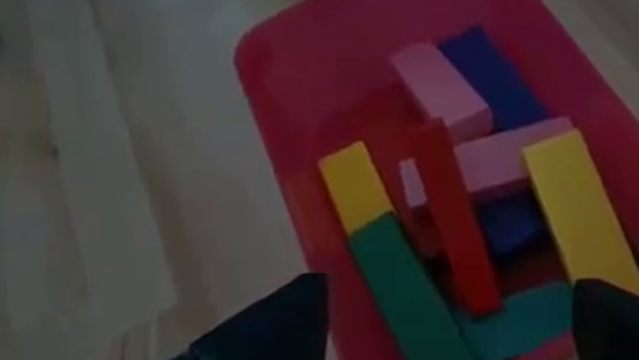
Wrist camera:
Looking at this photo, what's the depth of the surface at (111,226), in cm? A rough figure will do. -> 35 centimeters.
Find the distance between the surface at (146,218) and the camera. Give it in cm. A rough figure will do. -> 34 centimeters.
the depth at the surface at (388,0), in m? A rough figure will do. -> 0.28 meters.
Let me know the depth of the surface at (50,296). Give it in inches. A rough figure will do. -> 13 inches.
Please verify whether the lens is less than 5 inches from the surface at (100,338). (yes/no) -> No.
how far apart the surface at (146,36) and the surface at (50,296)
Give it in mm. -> 176 millimeters.
